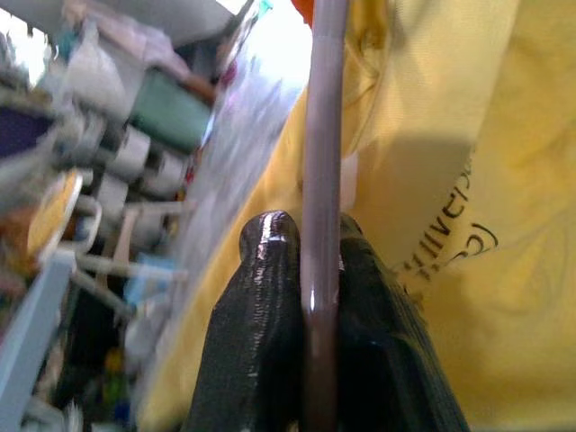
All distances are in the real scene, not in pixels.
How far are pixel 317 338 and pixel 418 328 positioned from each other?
0.056ft

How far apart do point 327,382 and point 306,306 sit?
0.52 inches

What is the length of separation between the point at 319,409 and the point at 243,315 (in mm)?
21

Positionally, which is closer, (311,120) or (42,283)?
(311,120)

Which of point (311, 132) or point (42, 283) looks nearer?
point (311, 132)

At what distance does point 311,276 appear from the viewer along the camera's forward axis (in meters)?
0.064

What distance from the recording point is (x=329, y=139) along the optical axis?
6.7 cm

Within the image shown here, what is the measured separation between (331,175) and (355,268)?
0.018m

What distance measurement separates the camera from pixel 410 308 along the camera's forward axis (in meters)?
0.064

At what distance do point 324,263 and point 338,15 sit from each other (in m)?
0.046

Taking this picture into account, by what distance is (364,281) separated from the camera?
66mm

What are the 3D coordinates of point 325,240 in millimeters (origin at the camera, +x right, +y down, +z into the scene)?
(7, 5, 66)

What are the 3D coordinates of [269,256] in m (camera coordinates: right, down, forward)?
(-0.004, 0.008, 0.069)

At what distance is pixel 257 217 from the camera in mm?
82

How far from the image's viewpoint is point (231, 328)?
60mm

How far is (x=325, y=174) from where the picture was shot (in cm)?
6.7

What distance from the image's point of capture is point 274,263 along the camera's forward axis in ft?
0.223

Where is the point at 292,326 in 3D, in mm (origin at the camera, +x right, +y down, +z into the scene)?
(1, 18, 59)

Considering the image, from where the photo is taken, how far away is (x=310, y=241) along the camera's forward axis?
0.067 m

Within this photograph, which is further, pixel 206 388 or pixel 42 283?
pixel 42 283
